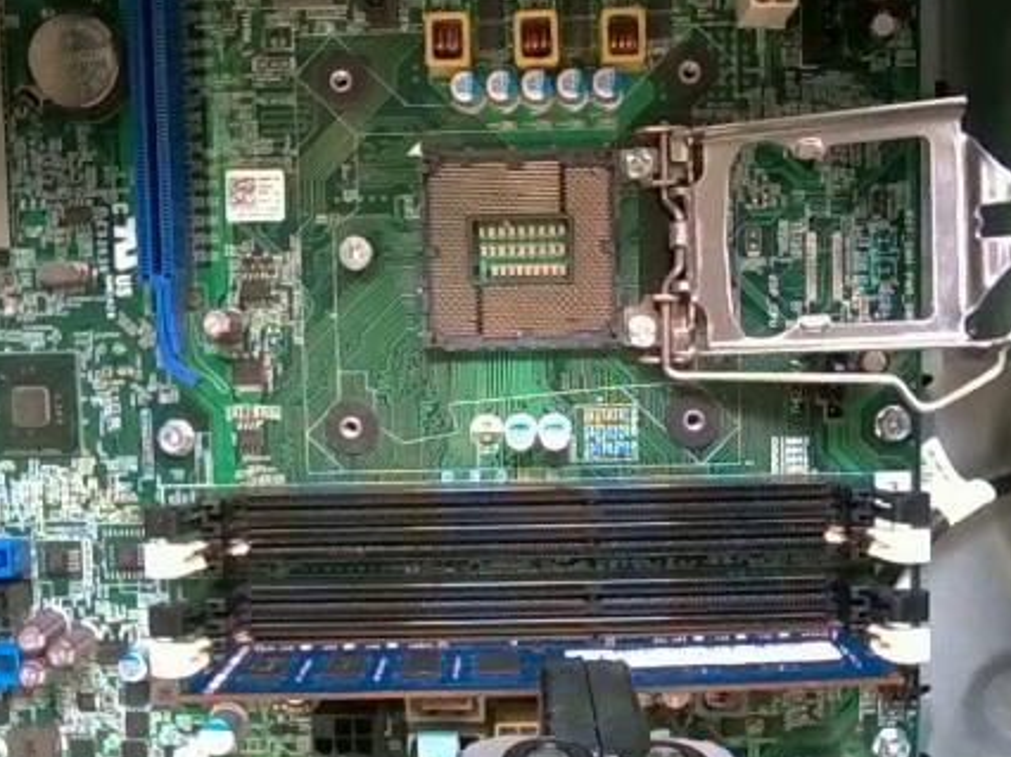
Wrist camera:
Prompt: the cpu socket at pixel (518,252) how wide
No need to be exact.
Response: That'd be about 4 cm.

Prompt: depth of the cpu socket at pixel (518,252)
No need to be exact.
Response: Looks like 20 cm.

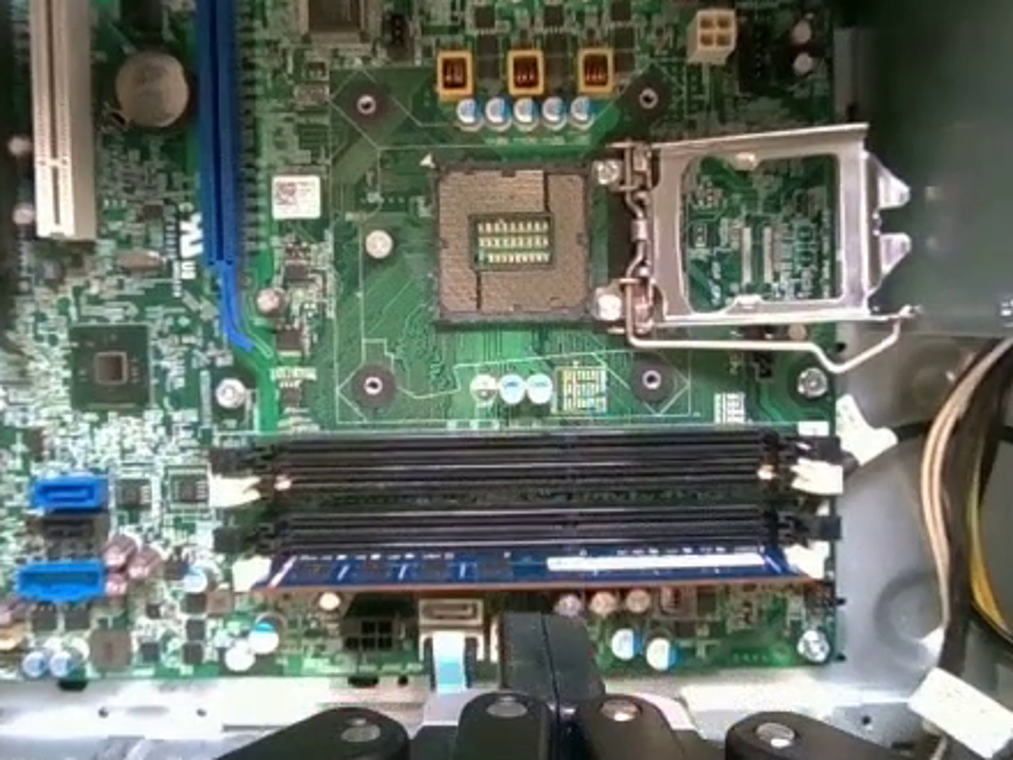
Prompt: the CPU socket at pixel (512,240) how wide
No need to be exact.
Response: That'd be about 4 cm.

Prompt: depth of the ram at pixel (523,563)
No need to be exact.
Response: Looks like 23 cm.

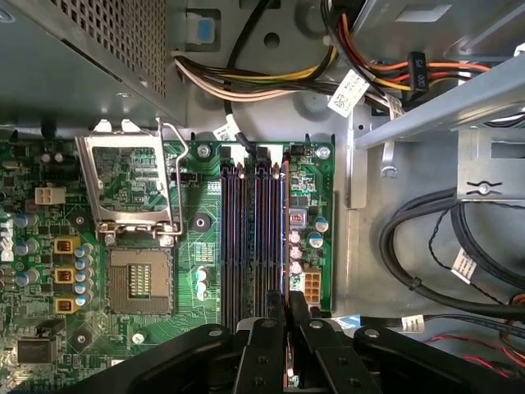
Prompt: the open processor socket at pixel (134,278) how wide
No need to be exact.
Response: That'd be about 4 cm.

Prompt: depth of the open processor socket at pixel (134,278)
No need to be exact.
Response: Looks like 20 cm.

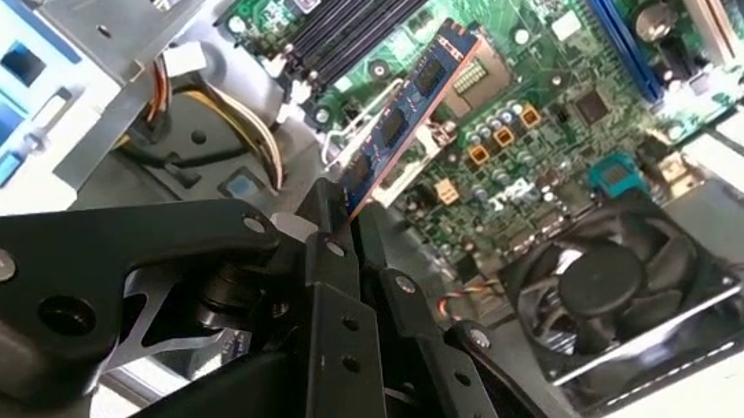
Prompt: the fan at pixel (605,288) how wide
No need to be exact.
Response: That'd be about 9 cm.

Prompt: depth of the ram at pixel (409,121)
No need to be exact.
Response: Looks like 14 cm.

